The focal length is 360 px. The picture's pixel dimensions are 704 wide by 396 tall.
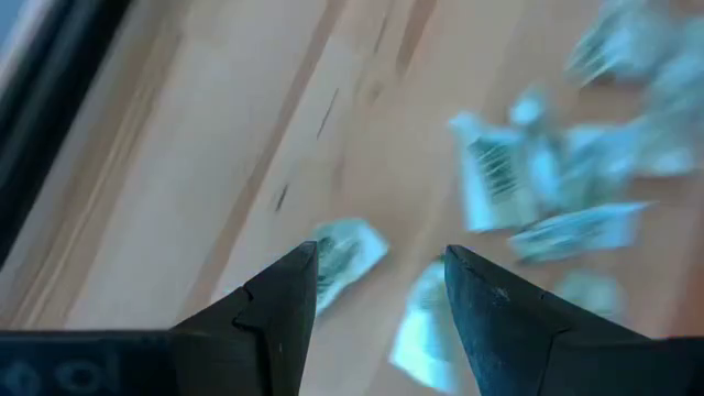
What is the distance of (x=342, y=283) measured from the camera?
175mm

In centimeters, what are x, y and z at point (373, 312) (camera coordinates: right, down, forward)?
(0.9, 5.6, 17.7)

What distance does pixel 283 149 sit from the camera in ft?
0.59

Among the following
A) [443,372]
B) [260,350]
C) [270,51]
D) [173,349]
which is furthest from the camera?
[270,51]

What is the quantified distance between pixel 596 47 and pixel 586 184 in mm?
77

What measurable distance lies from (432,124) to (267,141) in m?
0.09

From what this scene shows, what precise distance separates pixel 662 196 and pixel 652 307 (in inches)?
2.37

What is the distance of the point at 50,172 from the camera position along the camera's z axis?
17.0 cm

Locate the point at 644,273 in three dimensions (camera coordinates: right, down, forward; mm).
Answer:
(155, 39, 189)

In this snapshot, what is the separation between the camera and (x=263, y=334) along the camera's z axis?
0.06 meters

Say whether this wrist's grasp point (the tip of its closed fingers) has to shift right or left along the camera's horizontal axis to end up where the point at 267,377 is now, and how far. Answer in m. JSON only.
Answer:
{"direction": "left", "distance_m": 0.026}

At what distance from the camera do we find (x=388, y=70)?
0.610 feet

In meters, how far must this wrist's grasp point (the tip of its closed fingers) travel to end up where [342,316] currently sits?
0.08

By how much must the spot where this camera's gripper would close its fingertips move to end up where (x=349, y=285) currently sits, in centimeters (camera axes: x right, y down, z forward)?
(-1.3, 2.3, 6.8)

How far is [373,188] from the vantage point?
0.18m

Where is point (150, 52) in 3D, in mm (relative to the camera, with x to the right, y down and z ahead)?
(-103, -75, 178)

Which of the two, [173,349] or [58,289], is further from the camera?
[58,289]

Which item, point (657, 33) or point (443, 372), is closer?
point (443, 372)

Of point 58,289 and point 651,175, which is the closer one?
point 58,289

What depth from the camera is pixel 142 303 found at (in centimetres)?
16.9

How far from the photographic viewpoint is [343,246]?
6.92 inches

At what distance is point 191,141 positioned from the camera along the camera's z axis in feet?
0.58

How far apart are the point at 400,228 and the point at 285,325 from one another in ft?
0.37

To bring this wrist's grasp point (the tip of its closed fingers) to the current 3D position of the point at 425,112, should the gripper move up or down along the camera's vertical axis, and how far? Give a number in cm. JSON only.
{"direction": "up", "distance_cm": 6.5}

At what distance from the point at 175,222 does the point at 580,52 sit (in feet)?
0.76

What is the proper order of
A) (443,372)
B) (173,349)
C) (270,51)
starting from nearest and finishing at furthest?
1. (173,349)
2. (443,372)
3. (270,51)
